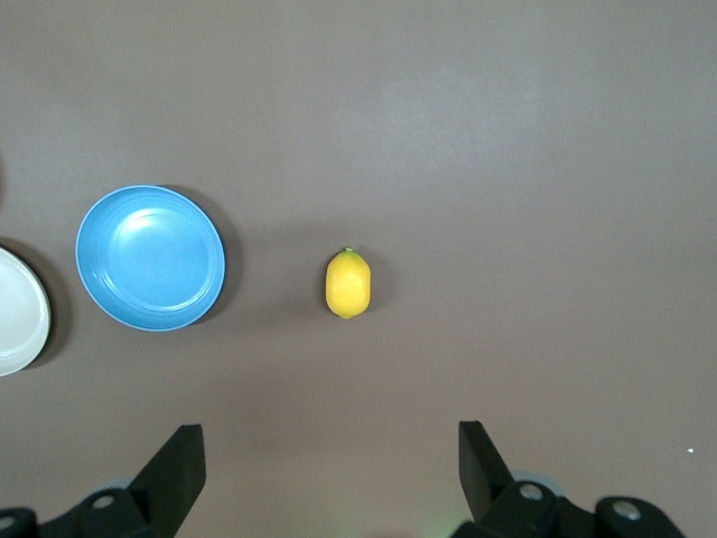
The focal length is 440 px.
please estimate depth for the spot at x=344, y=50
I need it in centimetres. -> 53.7 cm.
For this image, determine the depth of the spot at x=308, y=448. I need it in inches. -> 26.1 in.
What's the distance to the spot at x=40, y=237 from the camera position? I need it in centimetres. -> 59.4 cm.
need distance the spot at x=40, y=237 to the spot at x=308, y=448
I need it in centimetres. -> 48.8 cm.
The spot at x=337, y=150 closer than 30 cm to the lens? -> No.
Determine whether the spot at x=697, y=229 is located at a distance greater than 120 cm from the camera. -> No.
